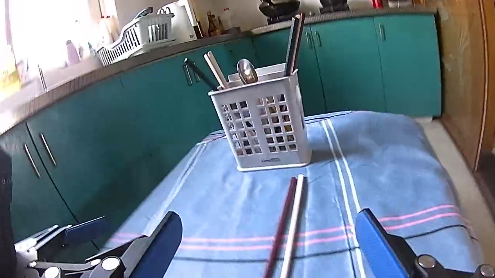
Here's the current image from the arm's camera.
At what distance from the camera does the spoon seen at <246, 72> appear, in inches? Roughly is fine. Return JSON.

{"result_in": 15}

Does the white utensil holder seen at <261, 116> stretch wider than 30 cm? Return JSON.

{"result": false}

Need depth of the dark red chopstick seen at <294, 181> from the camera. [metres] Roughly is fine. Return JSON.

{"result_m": 0.38}

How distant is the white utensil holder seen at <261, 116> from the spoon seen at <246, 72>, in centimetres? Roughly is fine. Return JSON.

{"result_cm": 8}

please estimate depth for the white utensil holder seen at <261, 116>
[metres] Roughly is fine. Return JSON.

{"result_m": 0.39}

